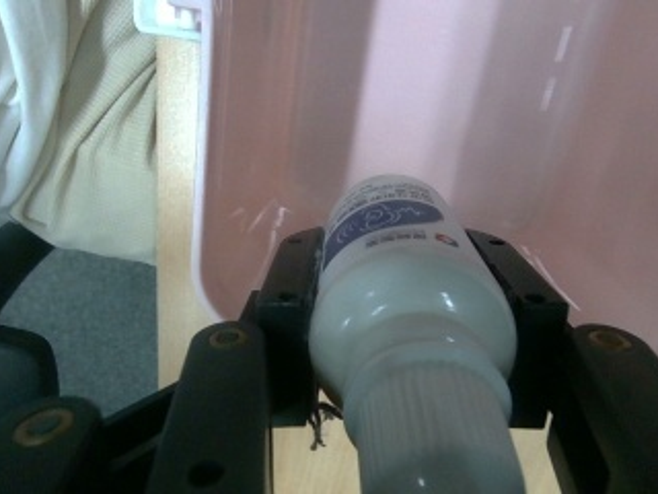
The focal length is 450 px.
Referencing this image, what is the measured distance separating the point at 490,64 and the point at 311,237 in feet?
0.560

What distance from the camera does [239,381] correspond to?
0.206ft

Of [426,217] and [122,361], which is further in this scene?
[122,361]

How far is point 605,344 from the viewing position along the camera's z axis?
68 mm

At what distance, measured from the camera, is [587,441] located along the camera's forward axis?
0.064 metres

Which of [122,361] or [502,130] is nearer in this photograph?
[502,130]

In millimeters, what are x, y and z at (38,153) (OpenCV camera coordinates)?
(-178, -57, 279)

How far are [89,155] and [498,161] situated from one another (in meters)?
0.249

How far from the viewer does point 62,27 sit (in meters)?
0.249

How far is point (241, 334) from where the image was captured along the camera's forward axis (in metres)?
0.073

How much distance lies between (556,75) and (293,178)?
0.484ft

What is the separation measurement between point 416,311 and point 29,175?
12.04 inches

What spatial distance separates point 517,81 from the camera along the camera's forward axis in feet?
0.738

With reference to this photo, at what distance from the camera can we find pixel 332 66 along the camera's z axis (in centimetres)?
22.9

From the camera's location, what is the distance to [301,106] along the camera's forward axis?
0.237 metres

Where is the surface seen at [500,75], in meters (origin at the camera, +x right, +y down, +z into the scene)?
(0.088, -0.088, 0.224)

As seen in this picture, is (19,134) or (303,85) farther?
(19,134)

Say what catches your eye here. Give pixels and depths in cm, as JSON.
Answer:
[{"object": "white bottle", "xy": [406, 299], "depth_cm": 6.8}]
